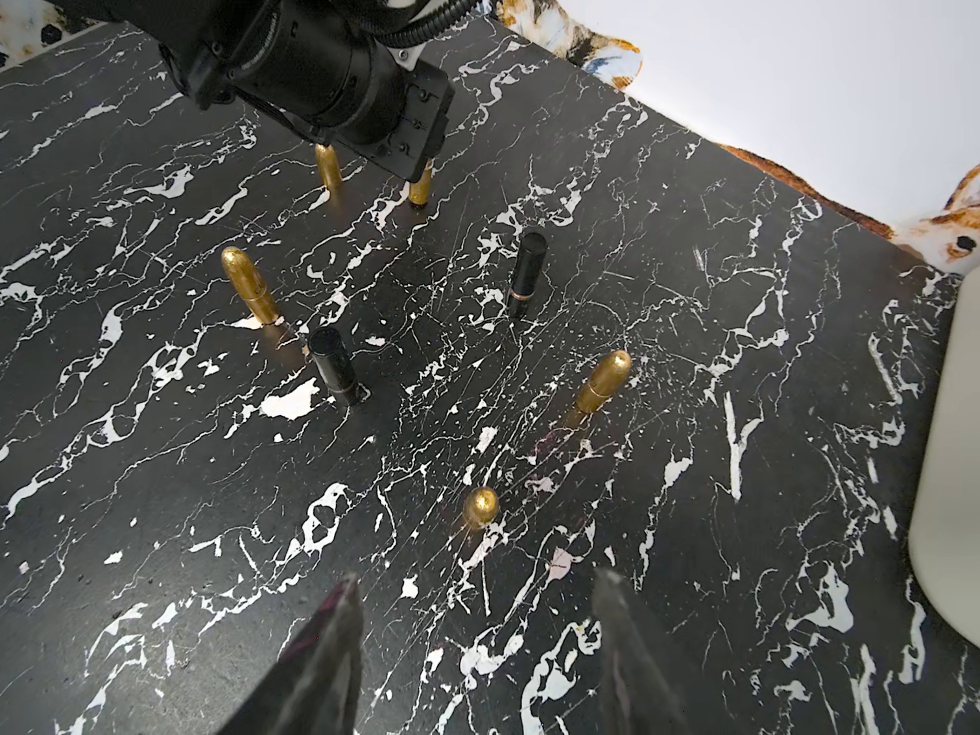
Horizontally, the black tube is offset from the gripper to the left.
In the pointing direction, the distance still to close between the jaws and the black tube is 17.2 cm.
